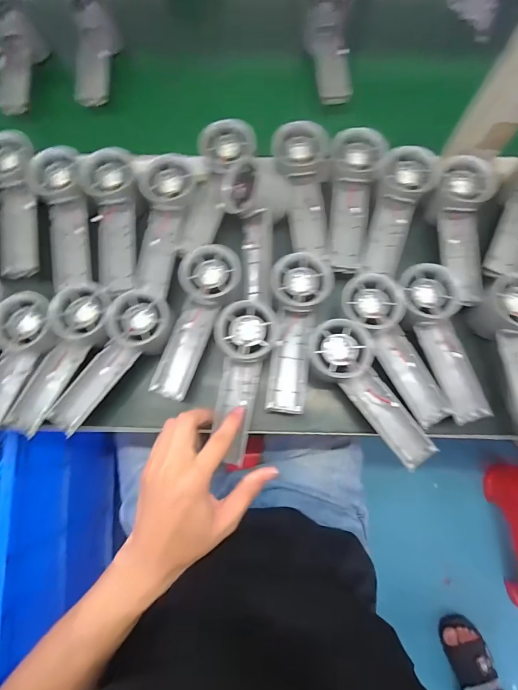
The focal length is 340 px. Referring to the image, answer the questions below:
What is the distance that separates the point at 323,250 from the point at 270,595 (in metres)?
0.37

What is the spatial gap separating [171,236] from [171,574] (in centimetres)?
32.8

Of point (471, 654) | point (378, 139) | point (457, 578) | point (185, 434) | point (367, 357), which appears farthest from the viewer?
point (457, 578)

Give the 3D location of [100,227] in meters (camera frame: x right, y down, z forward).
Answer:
(-0.177, -0.131, 0.381)

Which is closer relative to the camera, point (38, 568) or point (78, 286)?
point (78, 286)

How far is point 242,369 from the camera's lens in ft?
1.14

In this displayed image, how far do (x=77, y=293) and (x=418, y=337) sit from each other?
35.3cm

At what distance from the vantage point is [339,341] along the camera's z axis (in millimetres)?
338

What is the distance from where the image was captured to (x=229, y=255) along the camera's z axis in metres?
0.35

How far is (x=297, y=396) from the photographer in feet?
1.13

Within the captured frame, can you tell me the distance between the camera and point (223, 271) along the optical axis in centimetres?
35.3

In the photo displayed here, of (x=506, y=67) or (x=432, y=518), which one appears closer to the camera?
(x=506, y=67)

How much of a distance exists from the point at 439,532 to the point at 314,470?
0.78 metres

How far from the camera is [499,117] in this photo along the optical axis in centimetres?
34.8

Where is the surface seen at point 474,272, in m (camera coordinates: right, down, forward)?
(0.234, -0.079, 0.370)

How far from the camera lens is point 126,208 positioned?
385 mm

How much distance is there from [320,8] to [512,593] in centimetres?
133.1

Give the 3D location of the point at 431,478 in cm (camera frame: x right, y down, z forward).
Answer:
(53.0, 40.9, 104.7)

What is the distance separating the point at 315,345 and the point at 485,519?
999mm

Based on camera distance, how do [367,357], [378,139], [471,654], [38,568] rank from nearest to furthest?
[367,357] → [378,139] → [38,568] → [471,654]

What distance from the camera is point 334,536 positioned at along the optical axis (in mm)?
438

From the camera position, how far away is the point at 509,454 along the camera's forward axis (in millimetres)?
974

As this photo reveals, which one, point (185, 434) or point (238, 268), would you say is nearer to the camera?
point (185, 434)
